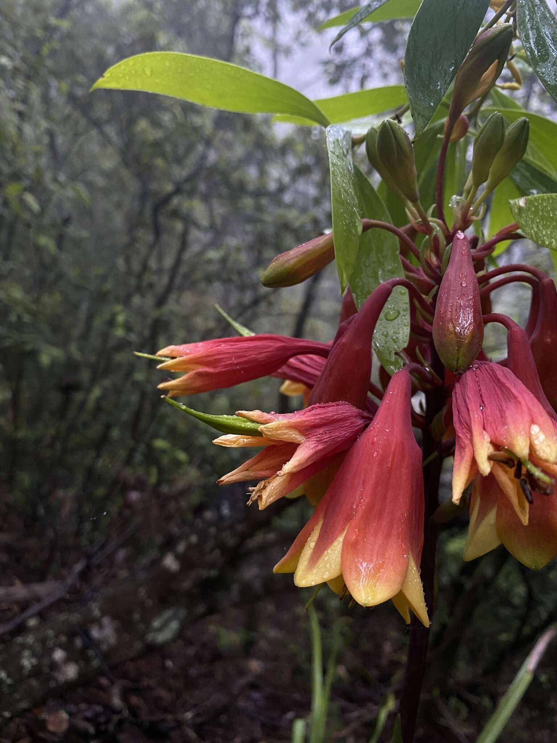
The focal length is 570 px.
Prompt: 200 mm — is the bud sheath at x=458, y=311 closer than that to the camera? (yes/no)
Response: Yes.

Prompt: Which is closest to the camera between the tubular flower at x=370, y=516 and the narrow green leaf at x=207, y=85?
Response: The tubular flower.

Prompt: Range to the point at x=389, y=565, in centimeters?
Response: 10.4 cm.

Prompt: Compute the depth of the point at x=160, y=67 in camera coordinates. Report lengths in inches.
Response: 5.8 in.

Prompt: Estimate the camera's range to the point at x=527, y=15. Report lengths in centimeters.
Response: 12.3 cm.

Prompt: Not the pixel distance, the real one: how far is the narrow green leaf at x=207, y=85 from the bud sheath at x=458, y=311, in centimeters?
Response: 9.4 cm.

